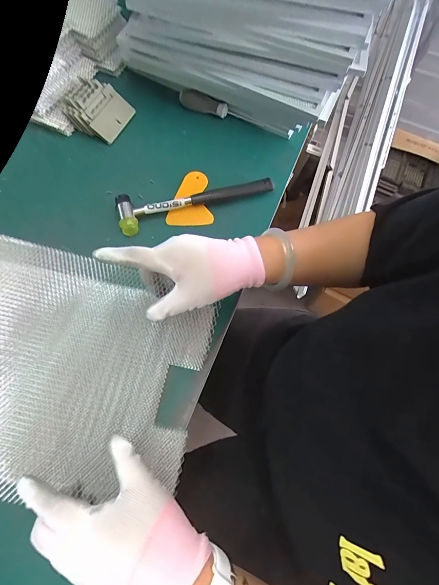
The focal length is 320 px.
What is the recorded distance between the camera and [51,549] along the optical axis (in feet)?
0.85

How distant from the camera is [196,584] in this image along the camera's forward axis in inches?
10.08

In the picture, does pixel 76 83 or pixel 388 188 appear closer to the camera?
pixel 76 83

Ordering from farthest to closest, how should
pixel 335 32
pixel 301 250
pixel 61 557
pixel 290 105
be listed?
pixel 290 105 → pixel 335 32 → pixel 301 250 → pixel 61 557

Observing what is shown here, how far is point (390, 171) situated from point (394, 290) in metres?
0.91

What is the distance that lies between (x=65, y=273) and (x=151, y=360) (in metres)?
0.15

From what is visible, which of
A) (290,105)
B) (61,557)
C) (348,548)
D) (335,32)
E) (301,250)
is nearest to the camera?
(348,548)

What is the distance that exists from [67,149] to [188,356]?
0.41 m

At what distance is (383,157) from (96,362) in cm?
91.4

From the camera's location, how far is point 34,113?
51.7cm

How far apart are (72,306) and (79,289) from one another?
22 mm

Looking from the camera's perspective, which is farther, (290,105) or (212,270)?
(290,105)

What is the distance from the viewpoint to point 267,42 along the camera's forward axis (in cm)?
45.0

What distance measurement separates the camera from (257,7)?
426 millimetres

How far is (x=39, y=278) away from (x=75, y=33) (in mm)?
455

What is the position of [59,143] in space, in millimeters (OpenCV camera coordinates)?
(-269, -251, 536)

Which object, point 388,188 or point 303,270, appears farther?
point 388,188

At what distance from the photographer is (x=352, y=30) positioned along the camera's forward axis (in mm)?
414

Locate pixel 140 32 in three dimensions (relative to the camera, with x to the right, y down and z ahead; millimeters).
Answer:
(-121, -399, 489)

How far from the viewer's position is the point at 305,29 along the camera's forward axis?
1.397 feet

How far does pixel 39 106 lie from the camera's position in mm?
514

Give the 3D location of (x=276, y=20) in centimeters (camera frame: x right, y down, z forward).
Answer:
(7.7, -36.5, 42.8)

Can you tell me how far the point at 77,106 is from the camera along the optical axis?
0.51 m
